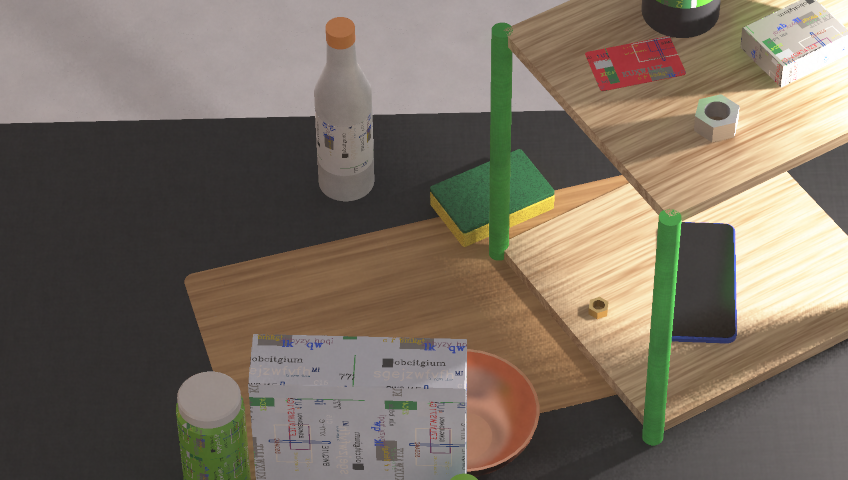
The distance between the lens and the jar at (212,428) is two hundred eighty-five centimetres.
The z-distance from the camera to the sponge at (472,198) is three hundred eighteen centimetres.
Relative to the camera, the nut at (598,303) sits at a depth of three hundred ten centimetres.
The estimated distance from the nut at (598,303) to point (367,431) is forty-three centimetres.
A string stretched from the jar at (212,428) to the sponge at (472,198) would measure forty-seven centimetres.
Point (367,431) is at a depth of two hundred seventy-five centimetres.
The camera is separated from point (241,460) by two hundred ninety-one centimetres.
The estimated depth of point (44,342) from the camera is three hundred nine centimetres.
